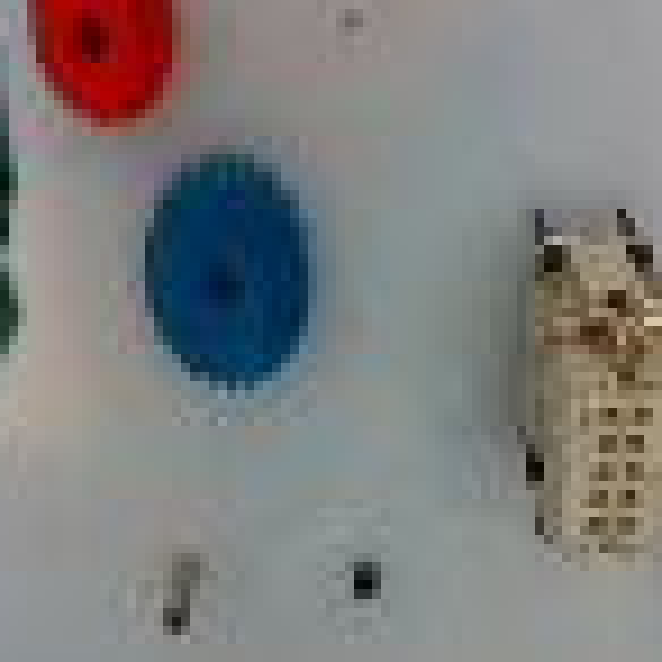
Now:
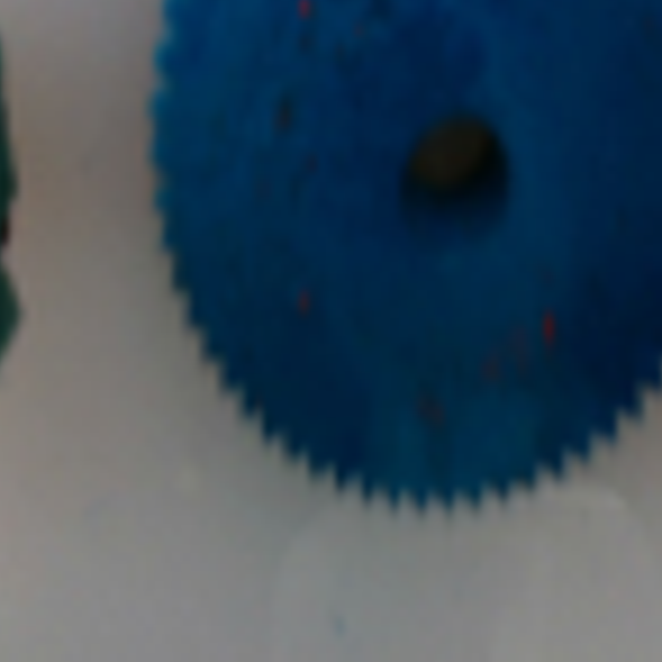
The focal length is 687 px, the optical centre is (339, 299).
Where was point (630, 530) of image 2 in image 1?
out of view
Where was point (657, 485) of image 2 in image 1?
out of view
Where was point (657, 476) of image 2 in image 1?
out of view
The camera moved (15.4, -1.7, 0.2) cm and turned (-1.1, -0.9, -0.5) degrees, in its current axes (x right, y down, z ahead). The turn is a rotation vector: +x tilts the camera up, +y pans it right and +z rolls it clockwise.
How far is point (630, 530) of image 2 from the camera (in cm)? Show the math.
In image 1: out of view, so can't triangulate
Estimated depth ≈ 29.5 cm
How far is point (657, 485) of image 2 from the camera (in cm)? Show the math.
In image 1: out of view, so can't triangulate
Estimated depth ≈ 28.8 cm
